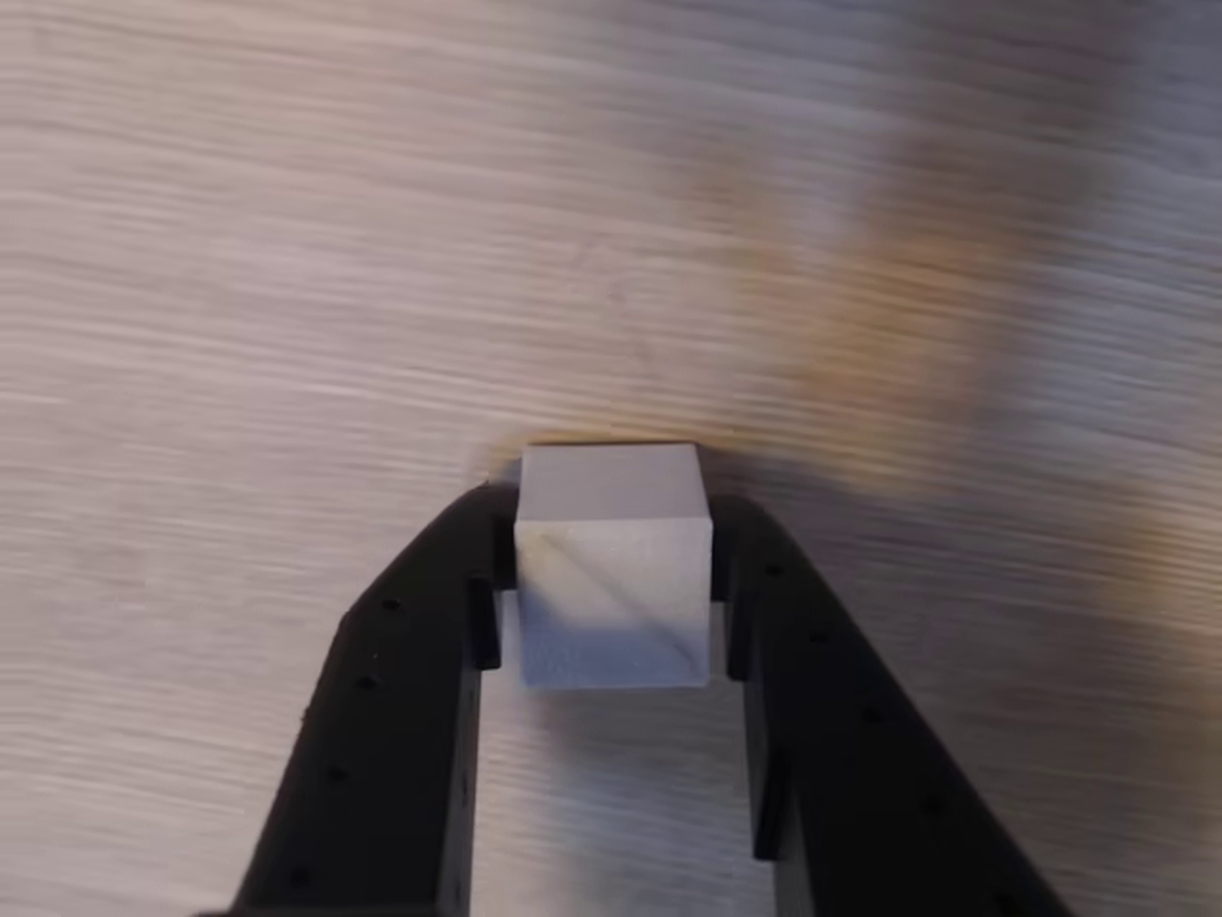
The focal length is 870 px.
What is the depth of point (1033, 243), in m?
0.116
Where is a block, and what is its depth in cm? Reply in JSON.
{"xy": [611, 554], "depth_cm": 11.4}
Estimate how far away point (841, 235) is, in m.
0.118
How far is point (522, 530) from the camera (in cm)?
11.3
